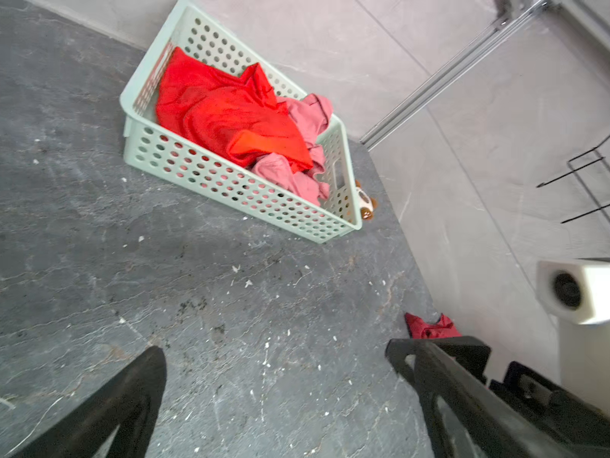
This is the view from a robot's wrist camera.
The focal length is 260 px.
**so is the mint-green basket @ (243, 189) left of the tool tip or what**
yes

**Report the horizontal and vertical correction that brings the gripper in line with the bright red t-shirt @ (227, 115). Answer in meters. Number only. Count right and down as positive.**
[-0.084, -0.047]

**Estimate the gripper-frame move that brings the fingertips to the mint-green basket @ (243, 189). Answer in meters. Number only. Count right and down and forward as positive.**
[-0.059, 0.030, 0.250]

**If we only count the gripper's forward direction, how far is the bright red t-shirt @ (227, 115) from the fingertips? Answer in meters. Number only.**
0.320

